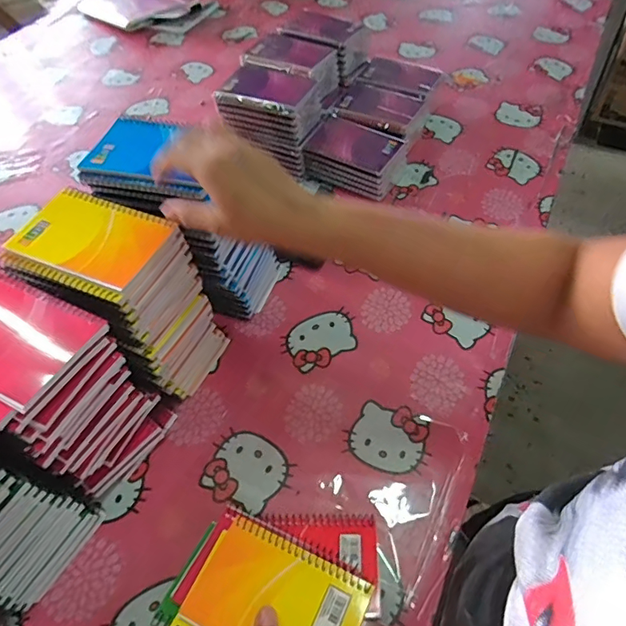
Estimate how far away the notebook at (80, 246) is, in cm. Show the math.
Edges: (25, 225), (163, 271)
Actual size ~ 13.0 cm
Size in the image = sqrt((163 - 25)**2 + (271 - 225)**2) = 145 px
Focal length ~ 460 px
Depth = focal length * actual size / size in the image = 460 * 13.0 / 145 = 41.2 cm
